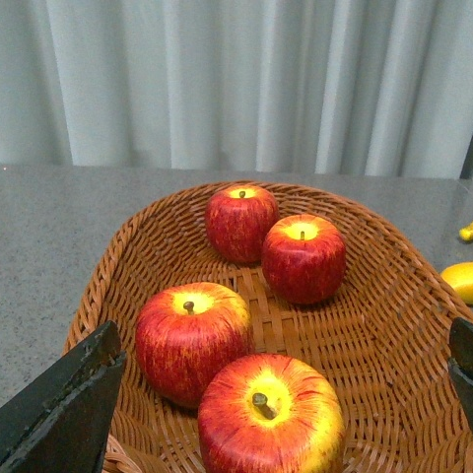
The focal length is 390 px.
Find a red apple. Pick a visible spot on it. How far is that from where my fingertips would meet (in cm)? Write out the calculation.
Where the fingertips would meet: pixel (276, 325), depth ≈ 10.2 cm
Red apple: pixel (240, 212), depth ≈ 34.4 cm
Ahead = object depth - fingertip depth = 34.4 - 10.2 = 24.2 cm
Right of the fingertips ≈ -1.0 cm
Down from the fingertips ≈ -4.8 cm
Total distance = √(ahead² + right² + down²) = √(24.2² + (-1.0)² + (-4.8)²) = 24.7 cm
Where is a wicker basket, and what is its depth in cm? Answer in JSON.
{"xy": [376, 339], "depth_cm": 29.5}
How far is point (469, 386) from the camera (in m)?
0.090
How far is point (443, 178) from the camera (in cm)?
66.0
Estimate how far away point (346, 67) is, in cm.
58.1
